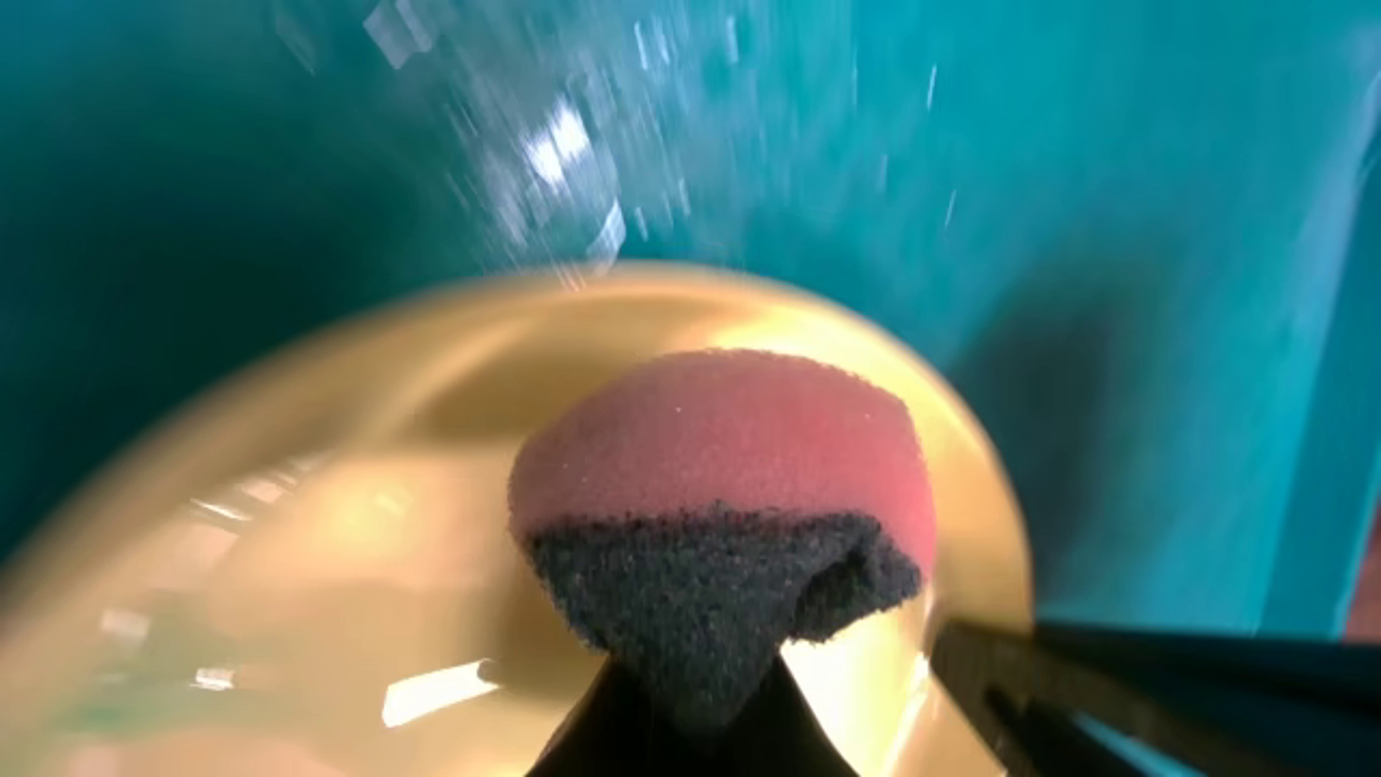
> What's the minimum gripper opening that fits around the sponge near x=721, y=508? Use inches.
1.8 in
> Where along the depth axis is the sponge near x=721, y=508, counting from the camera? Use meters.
0.070 m
